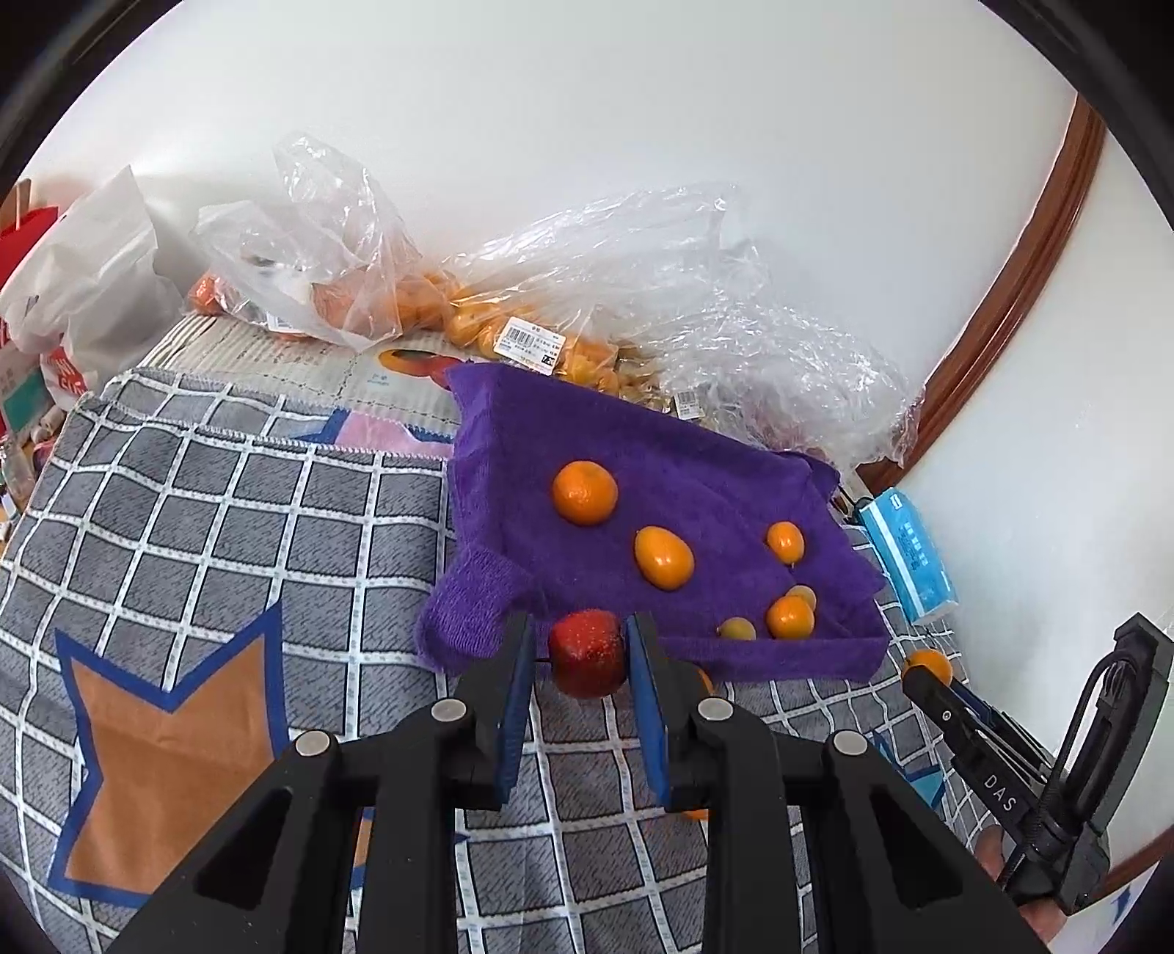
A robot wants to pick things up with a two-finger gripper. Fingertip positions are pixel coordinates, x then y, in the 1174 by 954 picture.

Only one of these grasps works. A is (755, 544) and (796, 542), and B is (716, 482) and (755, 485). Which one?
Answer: A

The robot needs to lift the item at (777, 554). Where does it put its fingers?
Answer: [[759, 522], [803, 573]]

